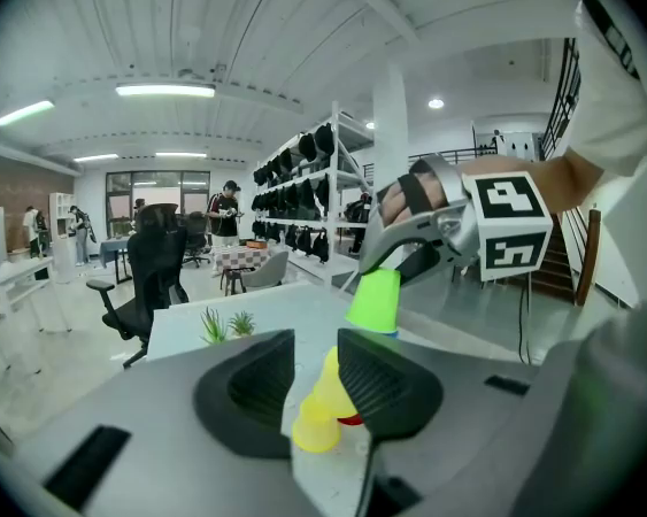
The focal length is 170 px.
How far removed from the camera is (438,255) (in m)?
0.181

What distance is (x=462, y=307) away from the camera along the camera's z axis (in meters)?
1.676

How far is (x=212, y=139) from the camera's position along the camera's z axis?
2932 mm

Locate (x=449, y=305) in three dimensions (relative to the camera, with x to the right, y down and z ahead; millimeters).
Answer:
(1455, 553, 1745)

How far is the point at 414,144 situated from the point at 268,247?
23.085 ft

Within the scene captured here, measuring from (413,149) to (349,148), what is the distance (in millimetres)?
6112

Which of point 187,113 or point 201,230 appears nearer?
point 187,113

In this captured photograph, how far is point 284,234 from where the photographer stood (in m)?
2.030

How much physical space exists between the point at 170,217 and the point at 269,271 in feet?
2.663

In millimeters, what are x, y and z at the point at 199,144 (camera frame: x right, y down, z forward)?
(-2733, -2505, 2821)

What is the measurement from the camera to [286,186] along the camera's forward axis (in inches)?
68.16

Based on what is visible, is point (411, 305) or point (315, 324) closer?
point (315, 324)

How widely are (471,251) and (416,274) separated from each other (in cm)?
9.2

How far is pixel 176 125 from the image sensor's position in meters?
2.138

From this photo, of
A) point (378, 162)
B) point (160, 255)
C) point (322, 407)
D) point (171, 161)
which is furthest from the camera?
point (171, 161)

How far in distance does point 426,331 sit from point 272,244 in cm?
201.4

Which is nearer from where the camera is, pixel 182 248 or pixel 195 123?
pixel 182 248

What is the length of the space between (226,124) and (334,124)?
9.589 feet

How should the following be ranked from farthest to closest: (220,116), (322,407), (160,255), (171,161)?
(171,161), (220,116), (160,255), (322,407)

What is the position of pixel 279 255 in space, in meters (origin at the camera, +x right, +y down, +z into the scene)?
(-0.355, -0.022, 1.378)

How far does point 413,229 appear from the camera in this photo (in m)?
0.153

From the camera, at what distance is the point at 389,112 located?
116.6 centimetres

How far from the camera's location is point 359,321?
20.5 cm
